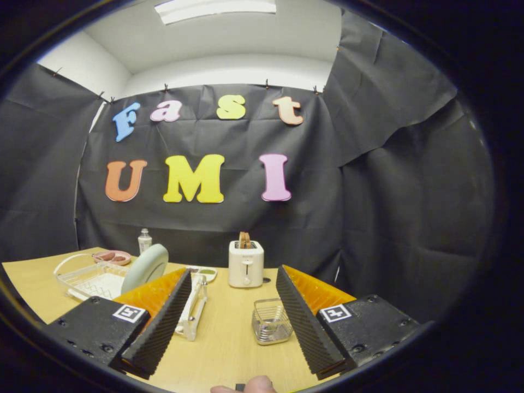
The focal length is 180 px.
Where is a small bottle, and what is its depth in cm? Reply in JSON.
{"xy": [144, 240], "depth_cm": 66.5}
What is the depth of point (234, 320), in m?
0.334
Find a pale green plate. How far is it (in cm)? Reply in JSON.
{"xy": [146, 266], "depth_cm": 30.7}
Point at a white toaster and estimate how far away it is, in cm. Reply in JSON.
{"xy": [246, 265], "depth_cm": 56.3}
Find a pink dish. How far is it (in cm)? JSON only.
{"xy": [113, 256], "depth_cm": 70.1}
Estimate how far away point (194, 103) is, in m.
1.013
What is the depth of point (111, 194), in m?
0.917
